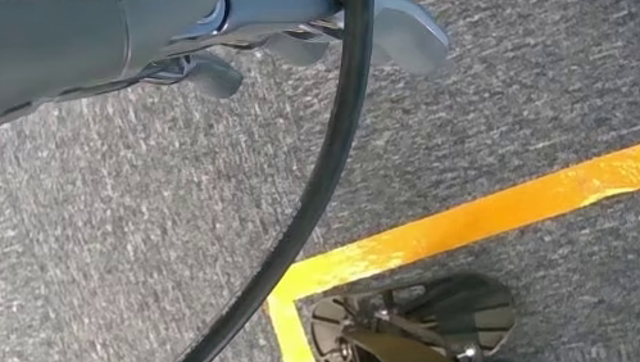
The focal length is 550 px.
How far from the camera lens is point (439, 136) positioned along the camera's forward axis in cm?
67.5

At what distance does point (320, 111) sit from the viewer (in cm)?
71.6

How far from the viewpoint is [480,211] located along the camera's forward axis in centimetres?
66.8

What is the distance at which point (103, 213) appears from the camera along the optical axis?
0.825 m

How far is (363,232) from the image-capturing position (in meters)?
0.712

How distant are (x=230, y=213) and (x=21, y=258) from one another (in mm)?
387

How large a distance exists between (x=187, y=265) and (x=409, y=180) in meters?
0.341

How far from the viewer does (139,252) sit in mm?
813

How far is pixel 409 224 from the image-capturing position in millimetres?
693

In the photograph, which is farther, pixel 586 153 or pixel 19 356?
pixel 19 356

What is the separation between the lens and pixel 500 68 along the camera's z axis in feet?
2.126

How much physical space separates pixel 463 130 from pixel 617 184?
17.8cm

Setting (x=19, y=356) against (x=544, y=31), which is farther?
(x=19, y=356)

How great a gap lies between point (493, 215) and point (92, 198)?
0.576 meters

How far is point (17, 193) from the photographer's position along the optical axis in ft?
2.853

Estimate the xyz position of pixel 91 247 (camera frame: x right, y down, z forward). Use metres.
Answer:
(-0.351, 0.102, 0.837)

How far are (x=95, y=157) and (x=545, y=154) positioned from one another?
0.623m

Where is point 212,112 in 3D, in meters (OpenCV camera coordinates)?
(-0.149, -0.094, 0.761)

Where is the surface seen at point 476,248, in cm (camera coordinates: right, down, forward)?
(18.9, 8.2, 67.3)

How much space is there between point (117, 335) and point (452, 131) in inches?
22.89
